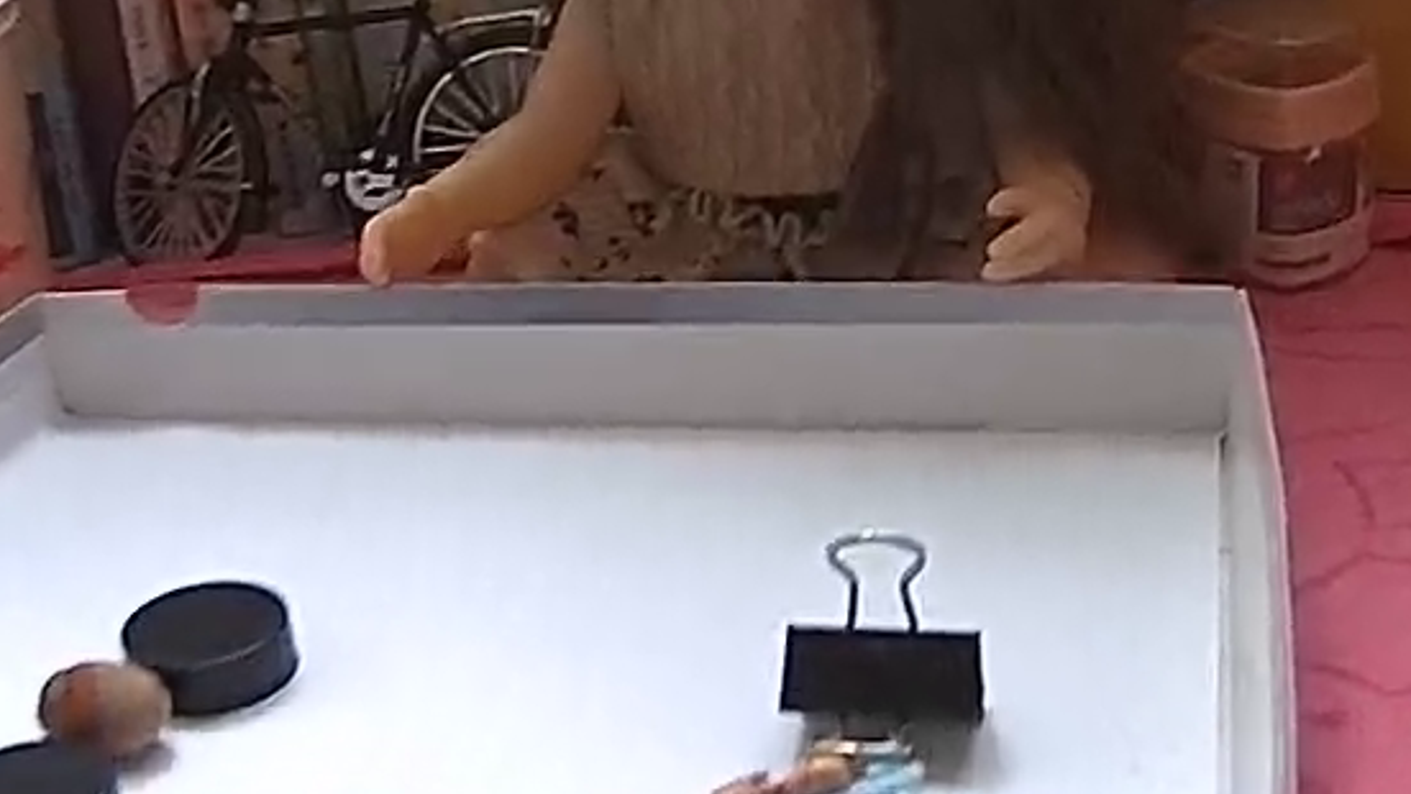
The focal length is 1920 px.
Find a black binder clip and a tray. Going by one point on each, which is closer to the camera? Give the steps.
Black binder clip: pixel (859, 682), depth ~ 31.3 cm
Tray: pixel (546, 531), depth ~ 40.5 cm
Comparison: 31.3 < 40.5
Closer: black binder clip
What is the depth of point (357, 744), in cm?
33.9
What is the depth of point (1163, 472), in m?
0.390
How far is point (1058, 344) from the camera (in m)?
0.409
